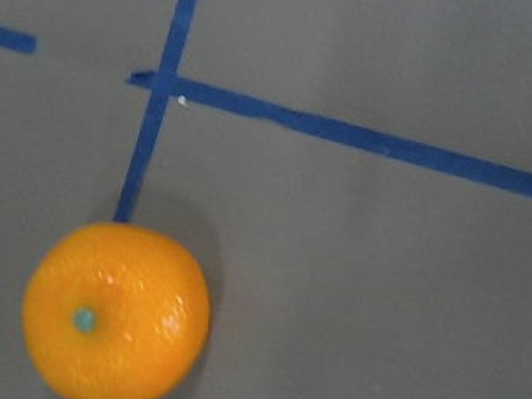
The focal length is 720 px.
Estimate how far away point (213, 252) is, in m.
0.33
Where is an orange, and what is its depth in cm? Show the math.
Location: (115, 304)
Opposite edges: (22, 316), (208, 316)
Span in pixels = 208 - 22 = 186 px
Real span: about 7.4 cm
Depth = focal length * real span / span in pixels = 720 * 7.4 / 186 = 28.6 cm
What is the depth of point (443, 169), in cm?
31.5
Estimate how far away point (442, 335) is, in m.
0.31
